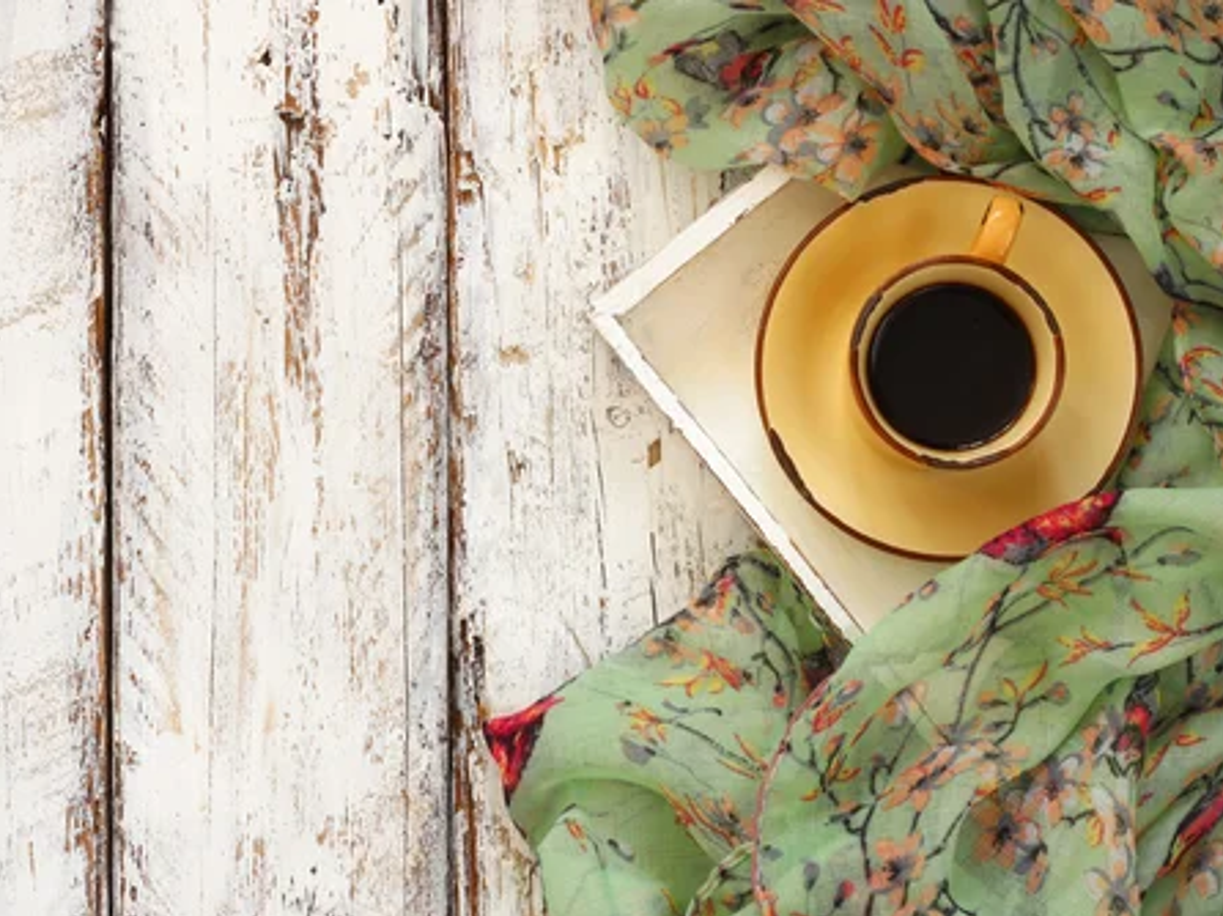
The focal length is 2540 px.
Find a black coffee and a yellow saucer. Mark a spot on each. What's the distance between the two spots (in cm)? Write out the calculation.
Black coffee: at (950, 366), depth ≈ 98.0 cm
Yellow saucer: at (845, 431), depth ≈ 99.9 cm
Offset in the image plane ≈ 4.5 cm
Depth offset = 99.9 - 98.0 = 1.9 cm
Distance = √(offset in the image plane² + depth offset²) = √(4.5² + 1.9²) = 4.9 cm
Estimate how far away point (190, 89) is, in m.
1.074
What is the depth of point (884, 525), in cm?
99.6
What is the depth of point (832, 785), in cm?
98.3
